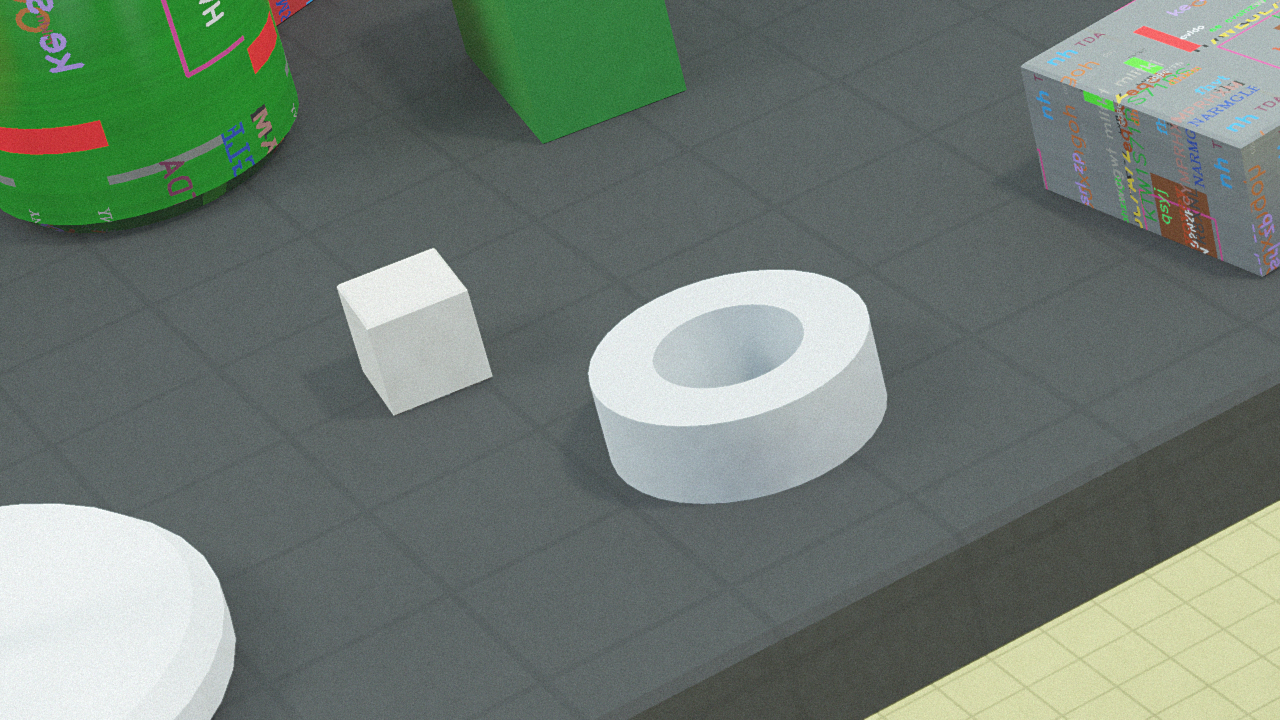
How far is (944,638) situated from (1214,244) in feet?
0.38

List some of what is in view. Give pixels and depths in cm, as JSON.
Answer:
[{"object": "cube", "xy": [414, 331], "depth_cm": 83.2}]

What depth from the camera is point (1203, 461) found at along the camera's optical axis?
0.77 meters

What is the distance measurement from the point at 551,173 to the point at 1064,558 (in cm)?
20.6

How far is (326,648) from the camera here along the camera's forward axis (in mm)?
767

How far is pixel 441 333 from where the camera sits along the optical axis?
834 mm

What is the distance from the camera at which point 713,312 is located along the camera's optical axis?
0.81 metres

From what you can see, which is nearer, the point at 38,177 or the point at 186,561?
the point at 186,561

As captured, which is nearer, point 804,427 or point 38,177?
point 804,427

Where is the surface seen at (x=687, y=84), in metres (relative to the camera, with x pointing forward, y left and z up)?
(0.944, -0.012, 0.067)

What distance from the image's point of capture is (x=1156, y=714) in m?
1.84

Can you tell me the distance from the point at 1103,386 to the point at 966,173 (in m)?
0.10

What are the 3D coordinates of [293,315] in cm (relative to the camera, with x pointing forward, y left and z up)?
(88.9, 8.0, 1.0)

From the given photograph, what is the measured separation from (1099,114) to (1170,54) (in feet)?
0.07

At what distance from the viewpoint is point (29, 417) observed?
0.88 meters

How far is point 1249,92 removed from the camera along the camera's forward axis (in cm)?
80.7

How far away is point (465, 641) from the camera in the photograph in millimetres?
758

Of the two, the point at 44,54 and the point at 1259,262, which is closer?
the point at 1259,262
